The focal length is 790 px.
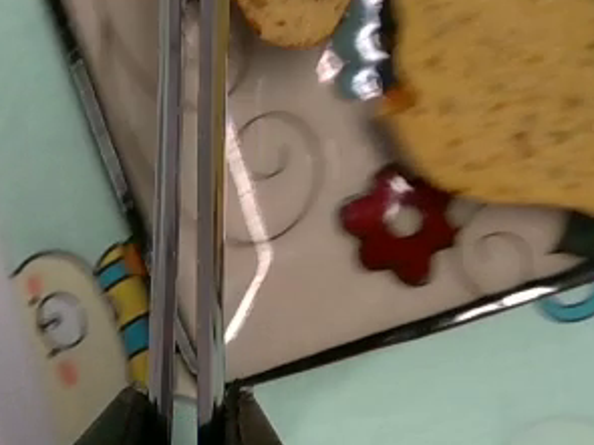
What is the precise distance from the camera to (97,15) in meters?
0.25

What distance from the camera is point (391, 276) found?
25.6cm

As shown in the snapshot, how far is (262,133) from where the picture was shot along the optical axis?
25.9cm

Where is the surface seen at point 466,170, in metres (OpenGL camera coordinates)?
(0.048, 0.014, -0.236)

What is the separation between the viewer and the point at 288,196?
25.9 centimetres

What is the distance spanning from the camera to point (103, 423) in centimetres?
11.8

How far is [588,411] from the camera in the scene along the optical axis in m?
0.27

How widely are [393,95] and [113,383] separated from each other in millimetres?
134

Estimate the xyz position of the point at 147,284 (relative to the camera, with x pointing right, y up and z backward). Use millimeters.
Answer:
(-51, -21, -268)

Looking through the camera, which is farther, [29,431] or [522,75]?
[29,431]

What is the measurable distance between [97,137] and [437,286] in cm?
11.8

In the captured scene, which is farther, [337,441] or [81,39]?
[337,441]

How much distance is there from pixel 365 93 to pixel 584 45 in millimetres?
64

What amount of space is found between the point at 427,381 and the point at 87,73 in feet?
0.50

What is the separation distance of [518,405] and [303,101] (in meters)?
0.13

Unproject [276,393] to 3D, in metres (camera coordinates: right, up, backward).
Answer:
(-0.007, -0.059, -0.270)

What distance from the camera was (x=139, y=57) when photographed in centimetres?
25.3

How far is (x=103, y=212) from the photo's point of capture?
26.7cm

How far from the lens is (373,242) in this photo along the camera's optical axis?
258mm

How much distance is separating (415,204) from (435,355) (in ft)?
0.17
